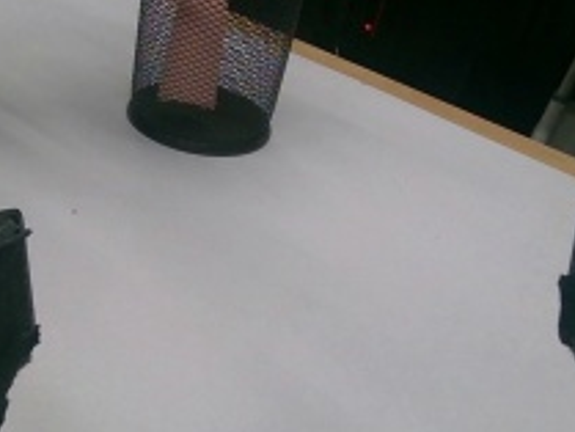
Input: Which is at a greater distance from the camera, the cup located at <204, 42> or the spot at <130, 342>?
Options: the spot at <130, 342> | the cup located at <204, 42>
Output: the cup located at <204, 42>
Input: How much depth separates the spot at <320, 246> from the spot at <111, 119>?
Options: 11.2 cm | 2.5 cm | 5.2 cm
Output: 5.2 cm
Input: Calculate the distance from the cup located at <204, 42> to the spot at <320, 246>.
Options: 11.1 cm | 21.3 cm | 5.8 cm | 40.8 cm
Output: 11.1 cm
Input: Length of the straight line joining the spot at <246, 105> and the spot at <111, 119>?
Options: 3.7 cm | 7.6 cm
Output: 7.6 cm
